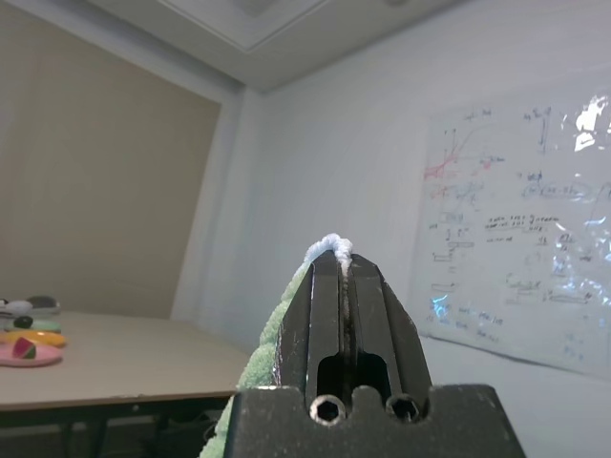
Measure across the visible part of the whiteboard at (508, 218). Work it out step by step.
Physical size ≈ 90.1 cm
Opposite edges: (508, 95), (508, 354)
Size in pixels = 354 - 95 = 259 px
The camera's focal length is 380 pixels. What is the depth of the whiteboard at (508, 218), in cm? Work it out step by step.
Distance = focal length × physical size / size in pixels = 380 × 90.1 / 259 = 132.2 cm
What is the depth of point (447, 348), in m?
1.338
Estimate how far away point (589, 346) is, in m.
1.044
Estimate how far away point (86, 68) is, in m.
1.983
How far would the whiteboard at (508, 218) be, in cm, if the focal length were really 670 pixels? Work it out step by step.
Distance = focal length × physical size / size in pixels = 670 × 90.1 / 259 = 233.1 cm
